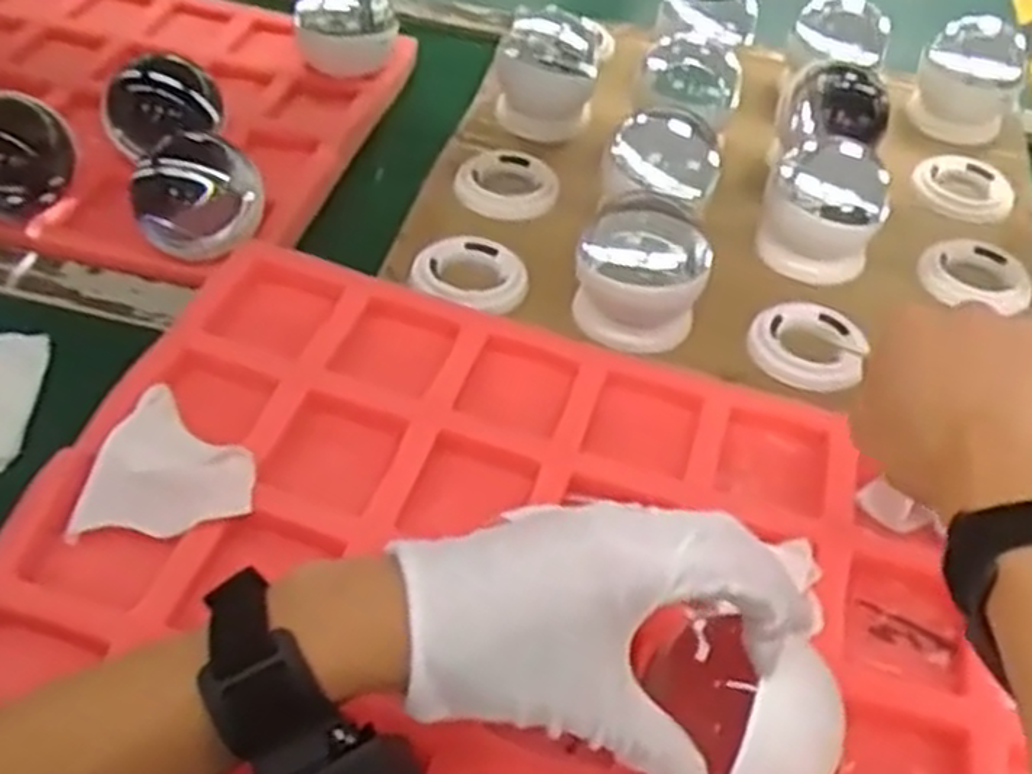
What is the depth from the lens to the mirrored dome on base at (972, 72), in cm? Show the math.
Edge pixels: (967, 15), (967, 146)
Real size parallel to the image plane ≈ 10.0 cm
Size in pixels = 146 - 15 = 131 px
Focal length ≈ 1080 px
Depth = focal length * real size / size in pixels = 1080 * 10.0 / 131 = 82.4 cm
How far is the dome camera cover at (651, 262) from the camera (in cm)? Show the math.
Edge pixels: (642, 191), (642, 354)
Real size parallel to the image plane ≈ 9.5 cm
Size in pixels = 354 - 191 = 163 px
Depth = focal length * real size / size in pixels = 1080 * 9.5 / 163 = 62.9 cm
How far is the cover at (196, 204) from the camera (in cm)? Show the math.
Edge pixels: (129, 196), (265, 196)
Real size parallel to the image plane ≈ 7.9 cm
Size in pixels = 265 - 129 = 136 px
Depth = focal length * real size / size in pixels = 1080 * 7.9 / 136 = 62.7 cm
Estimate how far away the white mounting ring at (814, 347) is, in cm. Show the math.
Edge pixels: (746, 347), (869, 347)
Real size parallel to the image plane ≈ 7.4 cm
Size in pixels = 869 - 746 = 123 px
Depth = focal length * real size / size in pixels = 1080 * 7.4 / 123 = 65.0 cm
